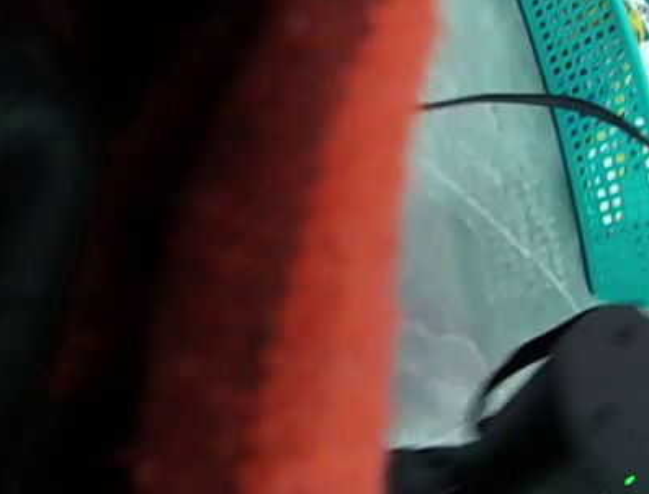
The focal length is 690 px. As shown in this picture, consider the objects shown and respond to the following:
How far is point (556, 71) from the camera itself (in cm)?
53.6

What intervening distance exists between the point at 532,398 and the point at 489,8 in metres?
0.435

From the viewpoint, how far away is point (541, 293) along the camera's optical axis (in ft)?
1.563

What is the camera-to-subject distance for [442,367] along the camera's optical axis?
38.4cm

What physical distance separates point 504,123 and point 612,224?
121mm

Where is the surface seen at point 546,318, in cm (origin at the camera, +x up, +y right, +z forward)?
(-4.9, 16.2, 47.7)

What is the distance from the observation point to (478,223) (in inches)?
17.19

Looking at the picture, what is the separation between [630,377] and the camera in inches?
6.06

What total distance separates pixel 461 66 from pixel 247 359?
44.8cm

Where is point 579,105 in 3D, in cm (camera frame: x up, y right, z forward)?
(11.0, 20.2, 50.1)

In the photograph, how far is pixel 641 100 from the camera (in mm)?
461

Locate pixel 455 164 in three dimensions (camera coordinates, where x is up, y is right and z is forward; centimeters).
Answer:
(5.2, 8.4, 43.1)

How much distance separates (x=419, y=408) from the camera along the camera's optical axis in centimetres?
36.5

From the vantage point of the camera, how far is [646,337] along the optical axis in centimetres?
16.3

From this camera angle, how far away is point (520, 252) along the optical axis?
0.466 metres
